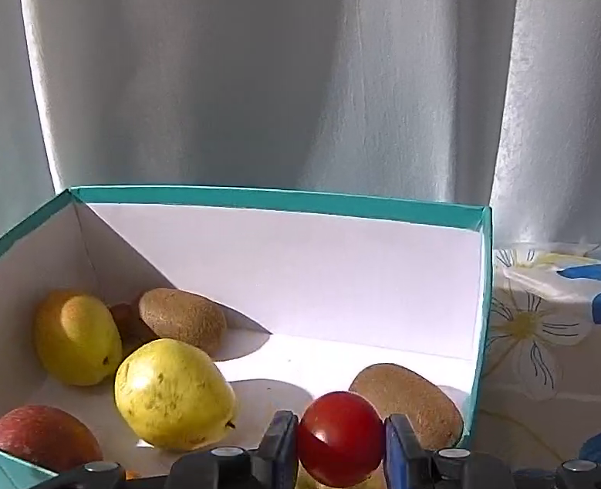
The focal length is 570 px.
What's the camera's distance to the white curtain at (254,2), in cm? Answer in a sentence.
I'd say 37.1 cm.
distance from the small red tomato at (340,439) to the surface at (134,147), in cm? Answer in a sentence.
It comes to 34.0 cm.
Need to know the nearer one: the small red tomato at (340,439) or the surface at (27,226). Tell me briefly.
The small red tomato at (340,439), it seems.
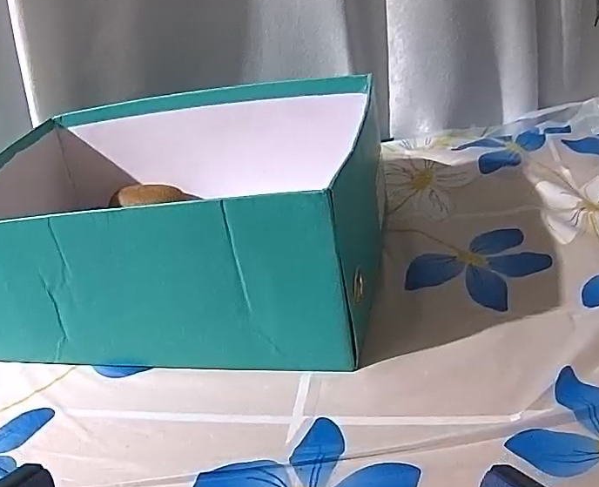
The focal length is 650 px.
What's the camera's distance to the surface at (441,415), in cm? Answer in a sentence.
I'd say 31.5 cm.
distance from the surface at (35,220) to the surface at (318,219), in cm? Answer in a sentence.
It comes to 15.8 cm.
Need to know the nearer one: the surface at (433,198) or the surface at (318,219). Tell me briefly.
The surface at (318,219), it seems.
